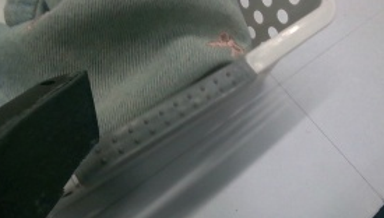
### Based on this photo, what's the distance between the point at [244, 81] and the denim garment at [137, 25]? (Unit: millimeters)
roughly 50 mm

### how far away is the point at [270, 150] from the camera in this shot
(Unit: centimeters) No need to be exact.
roughly 20 cm

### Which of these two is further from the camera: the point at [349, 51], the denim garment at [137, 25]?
the point at [349, 51]

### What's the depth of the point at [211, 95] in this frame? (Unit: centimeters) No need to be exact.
roughly 12 cm

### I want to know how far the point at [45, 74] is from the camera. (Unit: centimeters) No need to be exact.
roughly 12 cm

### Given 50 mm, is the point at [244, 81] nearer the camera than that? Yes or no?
no

